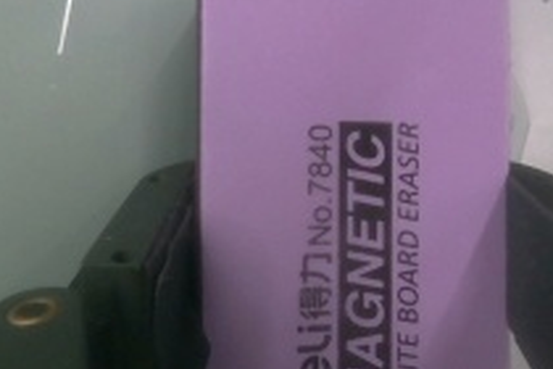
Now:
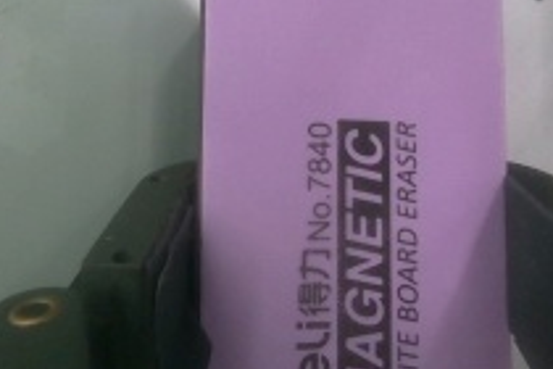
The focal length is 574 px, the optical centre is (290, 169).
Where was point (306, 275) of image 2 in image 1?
moved
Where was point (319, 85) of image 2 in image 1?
moved
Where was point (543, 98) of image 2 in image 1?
out of view
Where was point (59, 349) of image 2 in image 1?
on the gripper
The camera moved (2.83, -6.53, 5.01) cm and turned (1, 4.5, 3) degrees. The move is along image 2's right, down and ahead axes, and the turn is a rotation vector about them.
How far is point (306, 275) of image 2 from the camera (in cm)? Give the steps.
In image 1: it moved, so can't triangulate
Depth ≈ 7.9 cm
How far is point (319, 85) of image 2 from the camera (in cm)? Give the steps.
In image 1: it moved, so can't triangulate
Depth ≈ 8.2 cm
